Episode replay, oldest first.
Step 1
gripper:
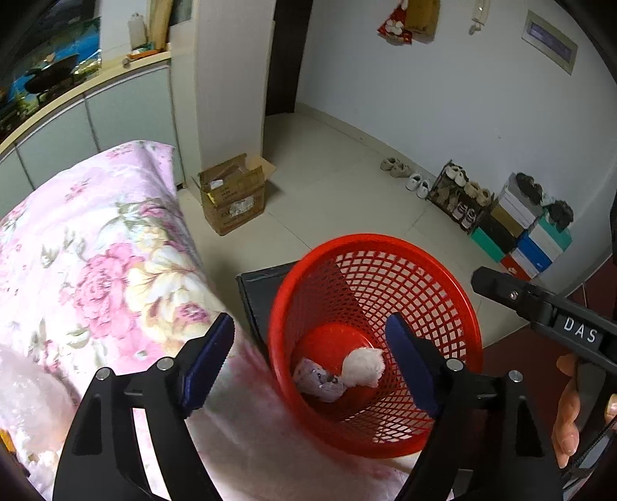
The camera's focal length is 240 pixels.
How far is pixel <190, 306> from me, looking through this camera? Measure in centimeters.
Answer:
15.0
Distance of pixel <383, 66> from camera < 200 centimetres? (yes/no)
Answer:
Yes
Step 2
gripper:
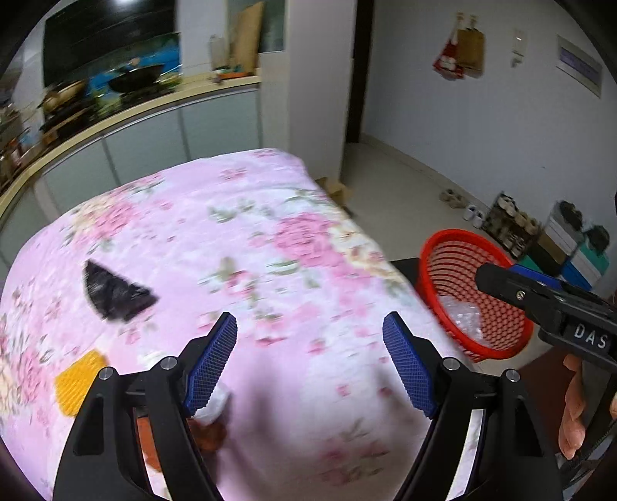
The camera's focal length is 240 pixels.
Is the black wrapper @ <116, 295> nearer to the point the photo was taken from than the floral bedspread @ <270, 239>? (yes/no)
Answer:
Yes
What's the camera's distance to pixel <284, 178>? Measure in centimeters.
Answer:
35.0
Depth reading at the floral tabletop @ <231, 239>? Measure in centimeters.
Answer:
25.6
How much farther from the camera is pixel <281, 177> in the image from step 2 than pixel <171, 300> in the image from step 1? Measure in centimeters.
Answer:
20.2
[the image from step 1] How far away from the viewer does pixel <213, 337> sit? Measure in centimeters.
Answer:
8.8
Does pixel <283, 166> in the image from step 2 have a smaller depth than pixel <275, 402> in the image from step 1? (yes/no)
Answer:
No
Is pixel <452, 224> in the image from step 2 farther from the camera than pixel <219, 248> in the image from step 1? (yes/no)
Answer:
Yes
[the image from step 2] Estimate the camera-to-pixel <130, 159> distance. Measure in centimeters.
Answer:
75.9
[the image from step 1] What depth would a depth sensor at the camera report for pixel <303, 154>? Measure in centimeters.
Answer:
153.2
